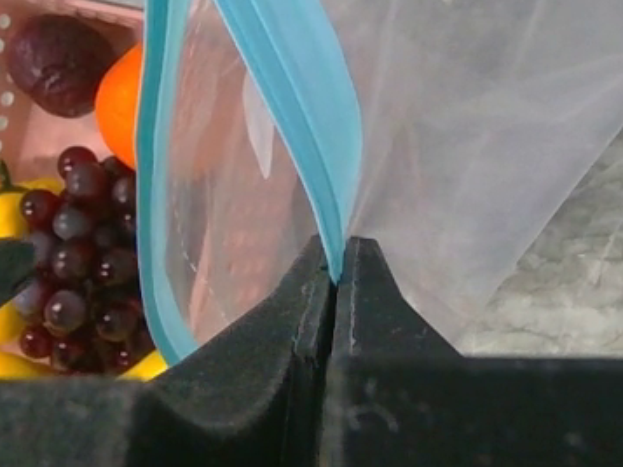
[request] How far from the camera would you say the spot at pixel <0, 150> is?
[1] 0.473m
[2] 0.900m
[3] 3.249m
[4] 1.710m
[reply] [1]
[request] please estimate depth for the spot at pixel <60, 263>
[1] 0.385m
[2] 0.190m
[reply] [1]
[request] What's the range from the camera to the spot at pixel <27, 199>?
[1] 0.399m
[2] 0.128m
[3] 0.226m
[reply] [1]
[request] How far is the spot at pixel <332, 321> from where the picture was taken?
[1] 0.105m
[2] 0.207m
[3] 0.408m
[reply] [1]
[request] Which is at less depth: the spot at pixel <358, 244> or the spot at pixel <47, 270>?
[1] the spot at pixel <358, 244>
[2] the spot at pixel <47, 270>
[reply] [1]
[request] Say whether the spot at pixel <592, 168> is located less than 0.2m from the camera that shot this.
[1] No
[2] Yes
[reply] [1]
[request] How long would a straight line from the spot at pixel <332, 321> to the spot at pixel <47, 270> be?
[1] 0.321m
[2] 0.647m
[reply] [1]
